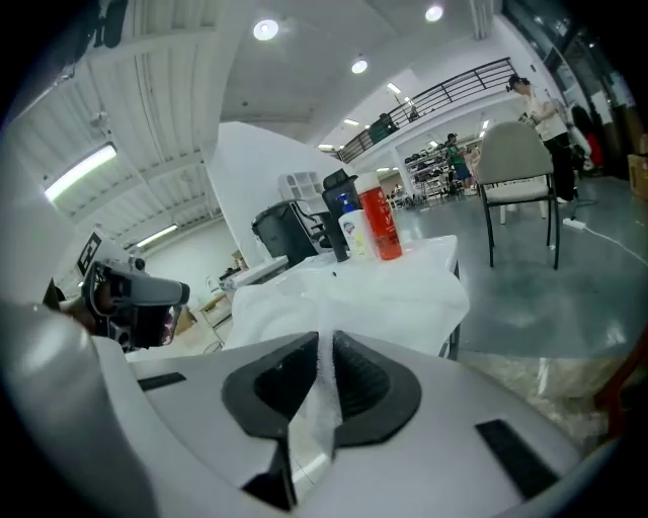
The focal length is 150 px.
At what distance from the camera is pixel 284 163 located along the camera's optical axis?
299.5cm

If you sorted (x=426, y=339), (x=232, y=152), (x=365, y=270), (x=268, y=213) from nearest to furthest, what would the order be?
(x=426, y=339) < (x=365, y=270) < (x=268, y=213) < (x=232, y=152)

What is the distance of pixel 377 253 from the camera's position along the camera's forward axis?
0.42 metres

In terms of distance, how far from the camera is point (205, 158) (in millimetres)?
1549

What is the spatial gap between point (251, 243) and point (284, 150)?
259.0 cm

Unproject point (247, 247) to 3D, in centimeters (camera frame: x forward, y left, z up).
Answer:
(188.8, 105.0, 13.7)

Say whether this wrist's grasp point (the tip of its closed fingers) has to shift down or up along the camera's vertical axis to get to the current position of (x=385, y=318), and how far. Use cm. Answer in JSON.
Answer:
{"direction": "down", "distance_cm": 3.0}

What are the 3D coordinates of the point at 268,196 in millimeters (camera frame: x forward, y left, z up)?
(2665, 1092, 1152)

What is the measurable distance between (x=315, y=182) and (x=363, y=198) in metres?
3.48

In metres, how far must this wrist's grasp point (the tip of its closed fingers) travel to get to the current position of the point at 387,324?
0.12

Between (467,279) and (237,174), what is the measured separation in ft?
10.88

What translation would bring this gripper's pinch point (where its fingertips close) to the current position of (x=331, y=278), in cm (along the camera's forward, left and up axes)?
(43.3, -2.4, -2.2)

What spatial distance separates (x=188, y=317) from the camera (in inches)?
132.15

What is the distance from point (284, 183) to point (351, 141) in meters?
4.93

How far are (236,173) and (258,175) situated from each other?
437 mm

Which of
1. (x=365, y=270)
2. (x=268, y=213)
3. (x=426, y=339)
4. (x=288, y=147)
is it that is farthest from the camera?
(x=288, y=147)

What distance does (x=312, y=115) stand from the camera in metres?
4.99

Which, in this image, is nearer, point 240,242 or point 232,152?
point 240,242

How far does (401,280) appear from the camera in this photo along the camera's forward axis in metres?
0.26

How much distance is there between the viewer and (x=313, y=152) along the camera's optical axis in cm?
365.4

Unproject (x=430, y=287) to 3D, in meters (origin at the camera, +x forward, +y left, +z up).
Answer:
(0.201, -0.156, -0.045)

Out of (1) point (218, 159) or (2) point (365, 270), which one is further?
(1) point (218, 159)

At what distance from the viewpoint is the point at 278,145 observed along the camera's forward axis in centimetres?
300.1

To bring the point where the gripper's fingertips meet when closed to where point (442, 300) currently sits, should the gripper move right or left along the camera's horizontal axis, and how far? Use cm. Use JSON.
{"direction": "right", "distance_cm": 16.0}

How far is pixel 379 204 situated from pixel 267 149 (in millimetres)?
3610

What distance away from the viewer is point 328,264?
0.57 metres

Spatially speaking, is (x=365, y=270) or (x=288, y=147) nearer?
(x=365, y=270)
